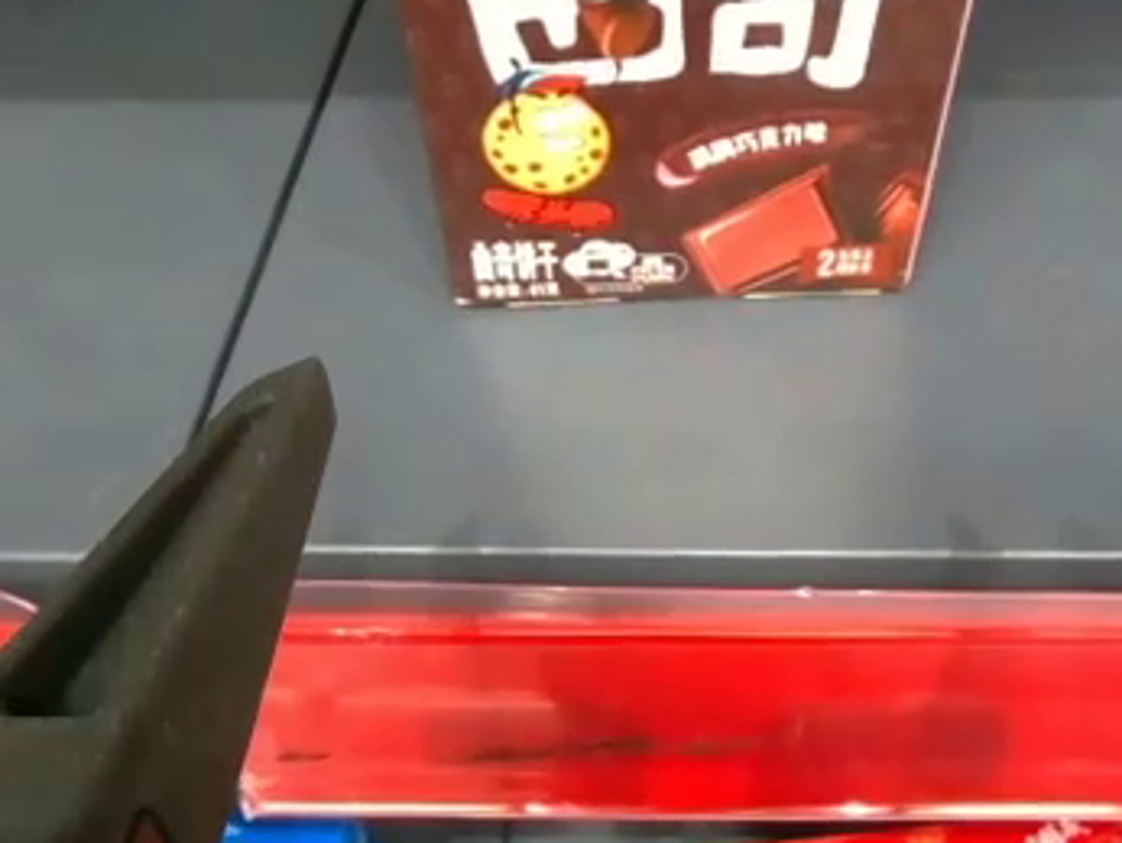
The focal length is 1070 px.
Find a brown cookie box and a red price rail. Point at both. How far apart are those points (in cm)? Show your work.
Brown cookie box: pixel (750, 69), depth ≈ 17.1 cm
Red price rail: pixel (475, 701), depth ≈ 17.5 cm
Offset across the image ≈ 11.2 cm
Depth offset = 17.5 − 17.1 = 0.4 cm
Total distance = √(offset across the image² + depth offset²) = √(11.2² + 0.4²) = 11.2 cm
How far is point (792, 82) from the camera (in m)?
0.173
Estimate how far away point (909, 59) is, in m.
0.171
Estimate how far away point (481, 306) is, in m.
0.207
